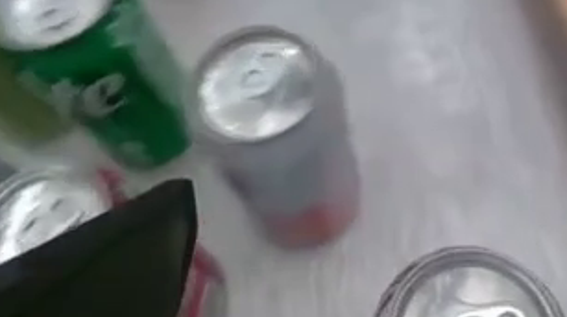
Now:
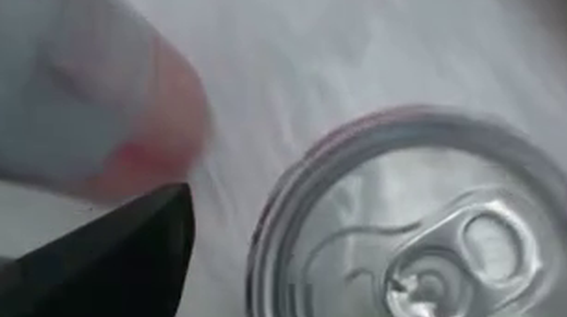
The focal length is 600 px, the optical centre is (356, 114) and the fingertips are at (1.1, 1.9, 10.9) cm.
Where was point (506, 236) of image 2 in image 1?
out of view
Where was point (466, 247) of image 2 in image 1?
out of view
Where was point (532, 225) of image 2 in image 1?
out of view
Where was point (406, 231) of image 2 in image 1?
[472, 306]
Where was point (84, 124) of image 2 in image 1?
[304, 187]
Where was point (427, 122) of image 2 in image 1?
[501, 260]
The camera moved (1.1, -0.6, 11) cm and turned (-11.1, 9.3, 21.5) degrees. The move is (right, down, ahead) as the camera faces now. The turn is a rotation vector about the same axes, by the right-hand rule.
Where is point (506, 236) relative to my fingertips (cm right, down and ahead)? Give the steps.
Match in image 1: out of view, so can't triangulate
Depth ≈ 9.4 cm
Right of the camera = (x - centre x) × depth / focal length = (506 - 356) × 9.4 / 600 = 2.4 cm
Down from the camera = (y - centre y) × depth / focal length = (236 - 114) × 9.4 / 600 = 1.9 cm
From the fingertips = (right, down, depth) - fingertips = (2.4, 1.9, 9.4) - (1.1, 1.9, 10.9) = (1.3, 0.0, -1.5) cm
Would closing now pinch that exact spot? yes
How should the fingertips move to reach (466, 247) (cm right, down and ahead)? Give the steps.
Match in image 1: out of view, so can't triangulate
Depth ≈ 9.4 cm
Right of the camera = (x - centre x) × depth / focal length = (466 - 356) × 9.4 / 600 = 1.7 cm
Down from the camera = (y - centre y) × depth / focal length = (247 - 114) × 9.4 / 600 = 2.1 cm
From the fingertips = (right, down, depth) - fingertips = (1.7, 2.1, 9.4) - (1.1, 1.9, 10.9) = (0.6, 0.2, -1.5) cm
Would closing now pinch that exact spot? yes
